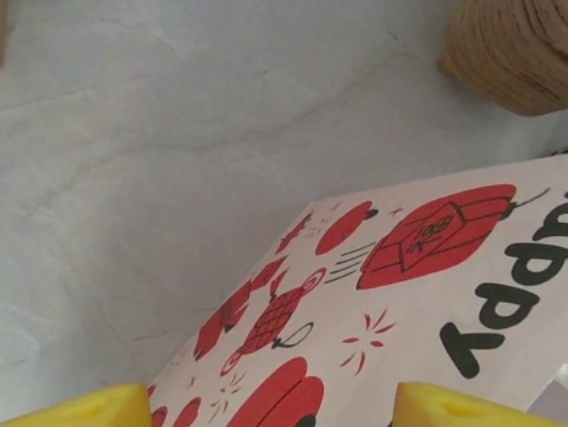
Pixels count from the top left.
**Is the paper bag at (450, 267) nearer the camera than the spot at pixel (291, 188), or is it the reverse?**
paper bag at (450, 267)

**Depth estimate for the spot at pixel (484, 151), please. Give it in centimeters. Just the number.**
40.5

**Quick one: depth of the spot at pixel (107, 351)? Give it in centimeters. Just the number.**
32.1

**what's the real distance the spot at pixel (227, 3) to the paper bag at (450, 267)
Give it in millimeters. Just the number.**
274

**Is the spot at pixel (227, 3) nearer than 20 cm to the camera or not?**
no

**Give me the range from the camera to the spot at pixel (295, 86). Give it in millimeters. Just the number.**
364

